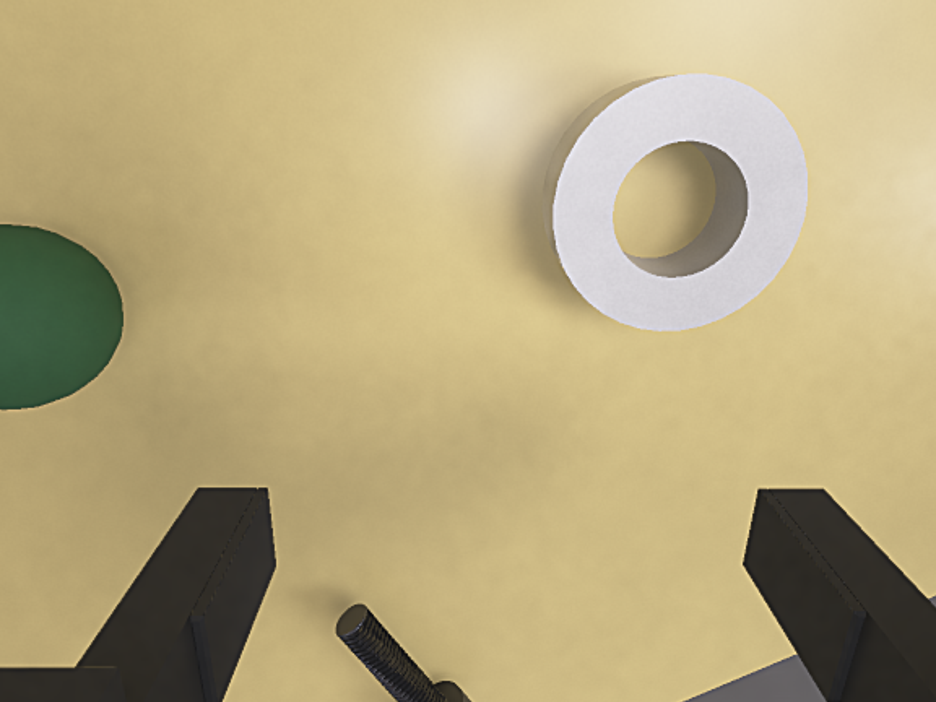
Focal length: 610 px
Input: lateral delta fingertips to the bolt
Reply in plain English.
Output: The TCP must translate sideways to align with the bolt, by 0.031 m to the left.
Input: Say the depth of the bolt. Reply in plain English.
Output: The range from the camera to the bolt is 0.194 m.
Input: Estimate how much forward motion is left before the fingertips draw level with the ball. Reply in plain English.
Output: Moving straight along its axis, the tool tip reaches the level of the ball after 0.037 m.
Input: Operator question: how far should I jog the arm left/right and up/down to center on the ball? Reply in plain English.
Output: The end effector points straight at the ball after shifting 0.098 m to the left and 0.026 m up.
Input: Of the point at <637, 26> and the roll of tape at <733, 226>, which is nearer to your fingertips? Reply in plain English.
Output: For the point at <637, 26> versus the roll of tape, the item nearer the tool tip is the roll of tape.
